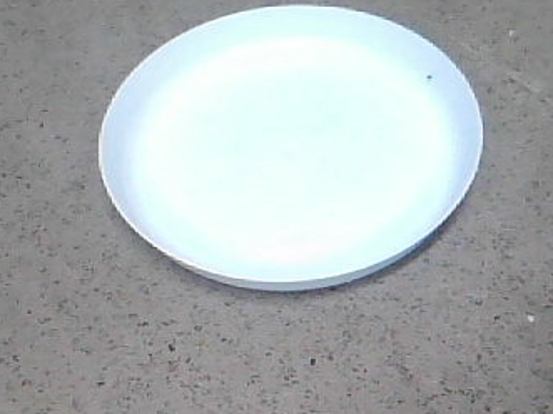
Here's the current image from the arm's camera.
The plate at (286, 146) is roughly 18.1 centimetres across.
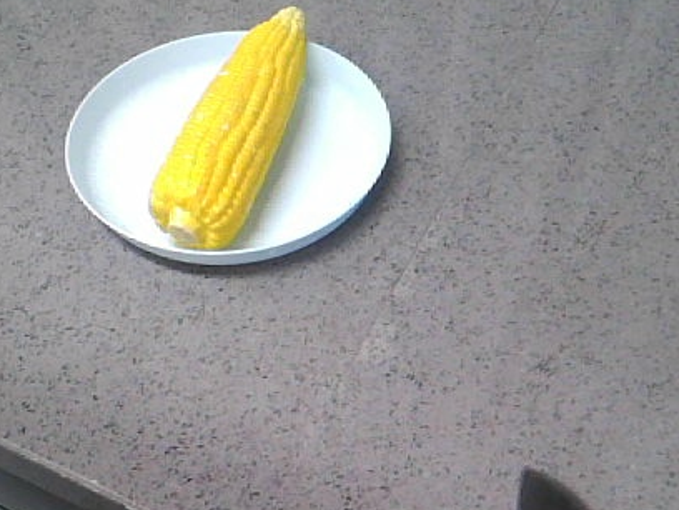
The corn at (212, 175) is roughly 4.7 centimetres across.
